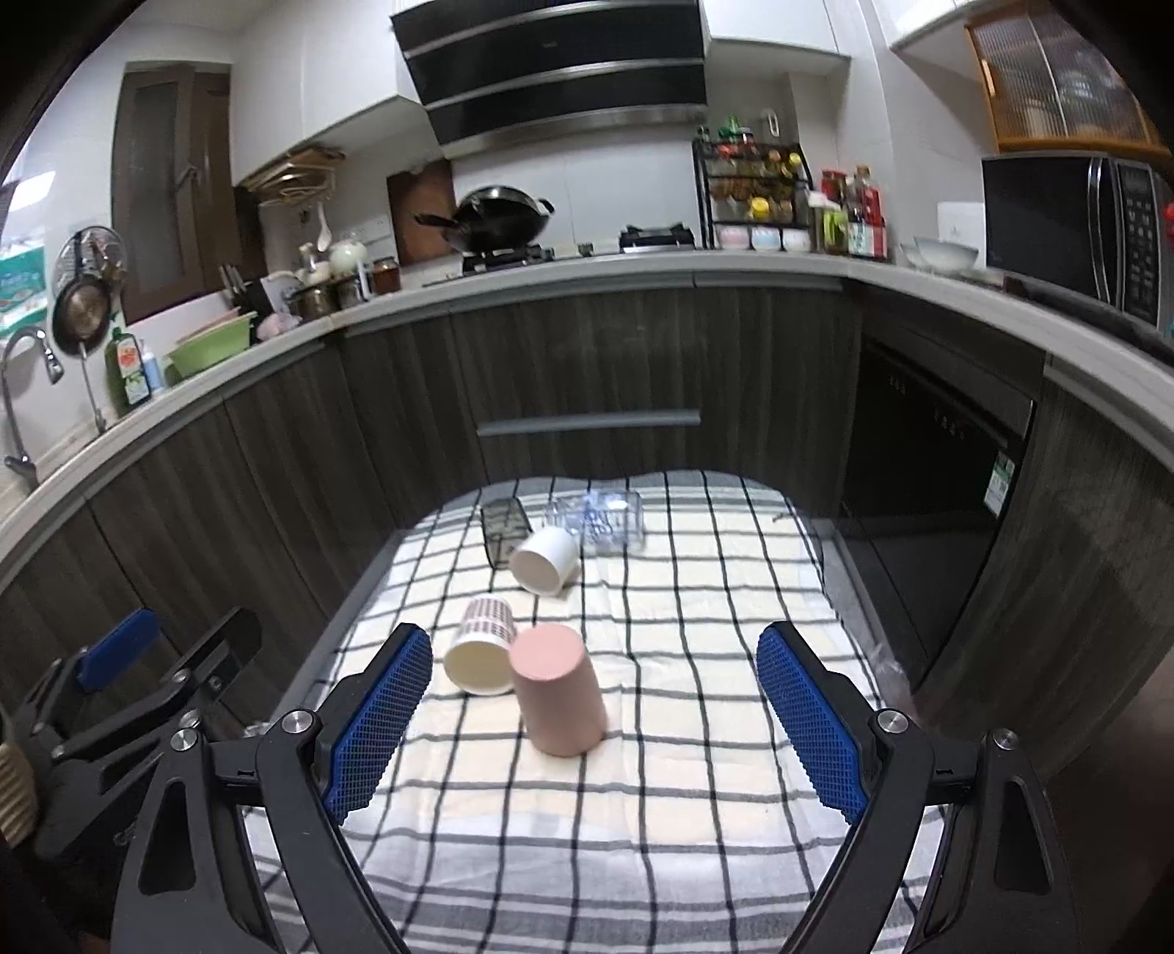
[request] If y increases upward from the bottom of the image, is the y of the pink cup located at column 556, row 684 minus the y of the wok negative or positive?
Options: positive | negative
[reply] negative
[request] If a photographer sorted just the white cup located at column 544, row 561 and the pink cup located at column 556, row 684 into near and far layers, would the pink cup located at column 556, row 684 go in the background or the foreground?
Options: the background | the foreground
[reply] the foreground
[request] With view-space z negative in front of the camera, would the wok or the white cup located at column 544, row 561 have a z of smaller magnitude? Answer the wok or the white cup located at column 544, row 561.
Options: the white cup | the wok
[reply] the white cup
